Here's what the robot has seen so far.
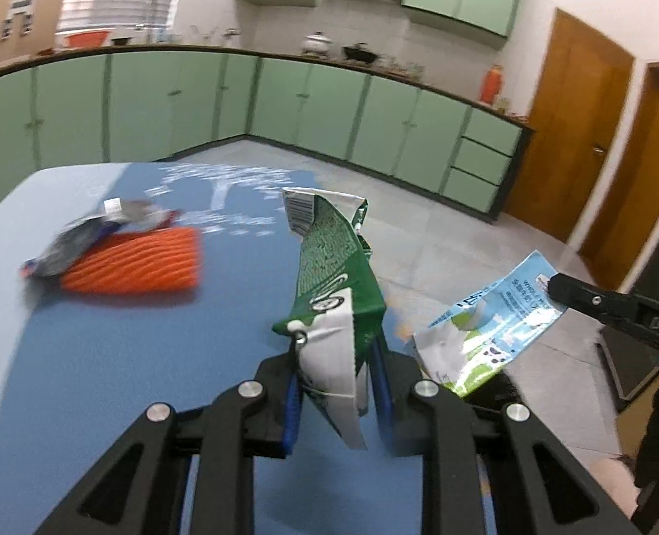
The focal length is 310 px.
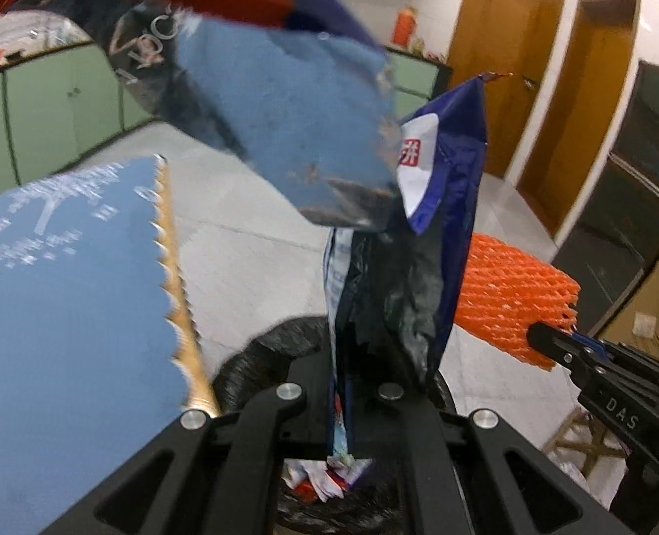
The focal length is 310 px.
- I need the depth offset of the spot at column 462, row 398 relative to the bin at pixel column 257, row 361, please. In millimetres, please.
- 340 mm
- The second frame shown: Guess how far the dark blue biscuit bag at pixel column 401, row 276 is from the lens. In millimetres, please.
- 76 mm
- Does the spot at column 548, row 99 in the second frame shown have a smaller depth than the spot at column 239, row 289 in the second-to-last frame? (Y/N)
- N
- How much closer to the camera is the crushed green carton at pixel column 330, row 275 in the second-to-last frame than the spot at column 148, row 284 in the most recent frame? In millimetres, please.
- 111 mm
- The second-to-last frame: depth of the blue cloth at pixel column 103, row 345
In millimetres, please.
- 169 mm
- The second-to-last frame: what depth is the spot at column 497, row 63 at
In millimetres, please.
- 1805 mm
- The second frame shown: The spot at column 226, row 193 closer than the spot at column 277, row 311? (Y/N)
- N
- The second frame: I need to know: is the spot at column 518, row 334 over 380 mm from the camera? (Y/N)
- N
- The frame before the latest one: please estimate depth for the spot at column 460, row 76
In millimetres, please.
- 1992 mm
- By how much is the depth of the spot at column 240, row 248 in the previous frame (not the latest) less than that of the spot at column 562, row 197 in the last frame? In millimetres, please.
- 1511 mm
